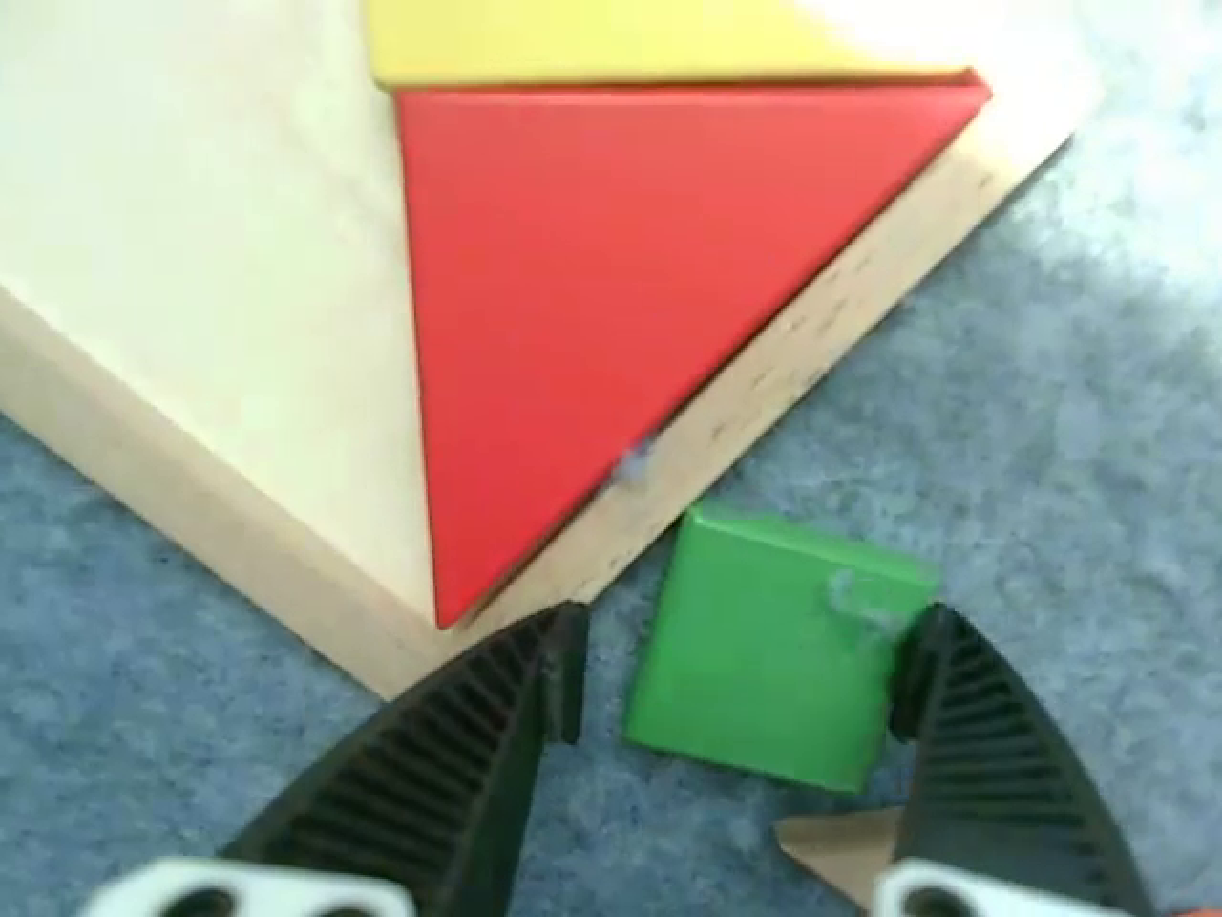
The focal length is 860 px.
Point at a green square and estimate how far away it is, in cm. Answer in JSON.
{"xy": [774, 640], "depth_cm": 11.4}
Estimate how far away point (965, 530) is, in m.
0.118
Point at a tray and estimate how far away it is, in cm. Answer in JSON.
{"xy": [174, 287], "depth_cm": 10.9}
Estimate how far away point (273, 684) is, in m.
0.127
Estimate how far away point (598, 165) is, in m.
0.096
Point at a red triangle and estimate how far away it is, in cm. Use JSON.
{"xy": [575, 287], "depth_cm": 10.0}
